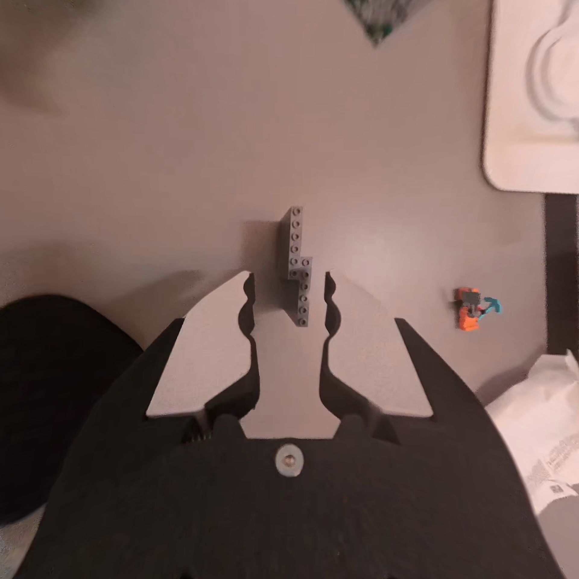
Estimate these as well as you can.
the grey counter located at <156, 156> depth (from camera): 8 inches
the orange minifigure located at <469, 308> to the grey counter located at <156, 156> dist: 12 inches
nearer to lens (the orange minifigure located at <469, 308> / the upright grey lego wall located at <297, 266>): The upright grey lego wall
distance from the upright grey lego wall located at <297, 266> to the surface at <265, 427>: 7 inches
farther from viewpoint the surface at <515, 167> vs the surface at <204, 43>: The surface at <515, 167>
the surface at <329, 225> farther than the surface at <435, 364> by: 6 inches
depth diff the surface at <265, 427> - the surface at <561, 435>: -2 inches
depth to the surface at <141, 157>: 8 inches
